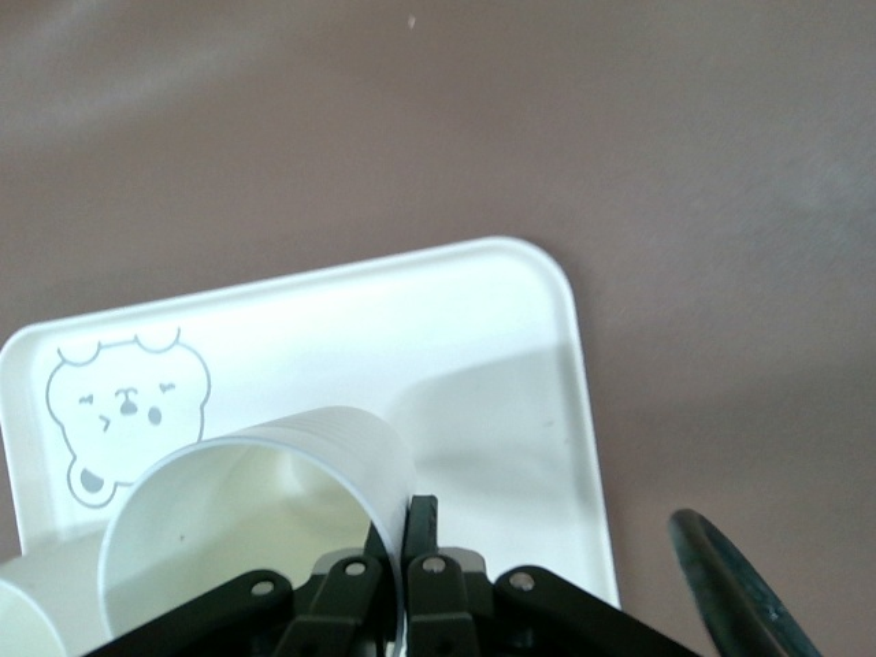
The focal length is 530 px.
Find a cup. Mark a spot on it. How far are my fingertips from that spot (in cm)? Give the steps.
Where the fingertips would meet: pixel (406, 523), depth ≈ 16.4 cm
Cup: pixel (281, 493), depth ≈ 19.4 cm
Forward = object depth - fingertip depth = 19.4 - 16.4 = 3.0 cm
Right of the fingertips ≈ -4.8 cm
Down from the fingertips ≈ 0.0 cm
Distance = sqrt(forward^2 + right^2 + down^2) = sqrt(3.0^2 + (-4.8)^2 + 0.0^2) = 5.7 cm
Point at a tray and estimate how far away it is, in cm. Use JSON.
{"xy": [448, 341], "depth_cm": 24.5}
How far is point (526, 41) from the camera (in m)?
0.236
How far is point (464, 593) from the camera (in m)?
0.107
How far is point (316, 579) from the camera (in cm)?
12.0
